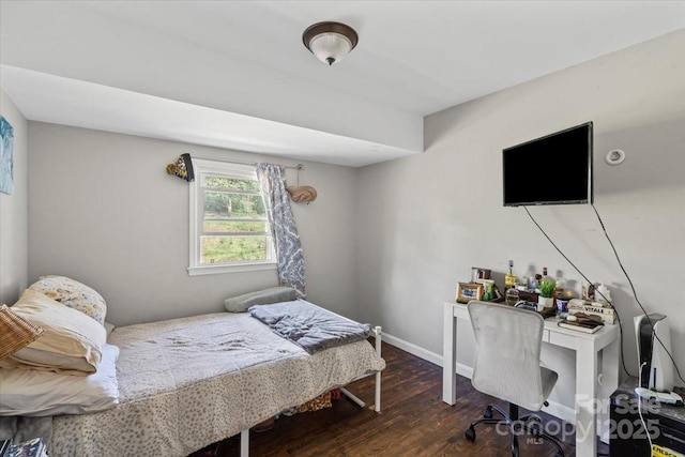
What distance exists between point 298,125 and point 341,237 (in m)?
1.95

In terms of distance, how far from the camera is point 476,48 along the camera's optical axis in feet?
6.71

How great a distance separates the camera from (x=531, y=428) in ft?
7.06

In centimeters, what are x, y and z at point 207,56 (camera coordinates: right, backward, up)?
(-91, -204, 115)

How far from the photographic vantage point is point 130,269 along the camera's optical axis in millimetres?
2740

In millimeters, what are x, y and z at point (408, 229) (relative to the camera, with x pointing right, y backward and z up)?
(758, -3512, -12)

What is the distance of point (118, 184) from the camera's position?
8.82 feet

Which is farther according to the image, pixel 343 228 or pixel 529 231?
pixel 343 228

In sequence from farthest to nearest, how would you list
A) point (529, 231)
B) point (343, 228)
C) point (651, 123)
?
point (343, 228)
point (529, 231)
point (651, 123)

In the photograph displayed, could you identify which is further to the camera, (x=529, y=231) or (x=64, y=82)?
(x=529, y=231)

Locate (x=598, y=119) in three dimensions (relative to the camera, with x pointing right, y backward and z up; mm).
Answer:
(1807, -2150, 770)

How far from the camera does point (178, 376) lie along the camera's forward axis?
176 cm

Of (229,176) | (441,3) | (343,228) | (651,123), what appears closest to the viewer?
(441,3)

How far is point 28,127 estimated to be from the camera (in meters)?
2.35

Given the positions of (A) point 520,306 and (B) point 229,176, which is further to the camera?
(B) point 229,176

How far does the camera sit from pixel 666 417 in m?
1.54

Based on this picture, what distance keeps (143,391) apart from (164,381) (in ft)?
0.36

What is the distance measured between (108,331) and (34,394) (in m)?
1.19

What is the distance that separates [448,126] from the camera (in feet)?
10.1

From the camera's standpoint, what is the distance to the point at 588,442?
69.7 inches

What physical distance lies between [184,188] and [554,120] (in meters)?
3.29

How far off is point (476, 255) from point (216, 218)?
104 inches

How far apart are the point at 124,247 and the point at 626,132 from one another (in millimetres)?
3981
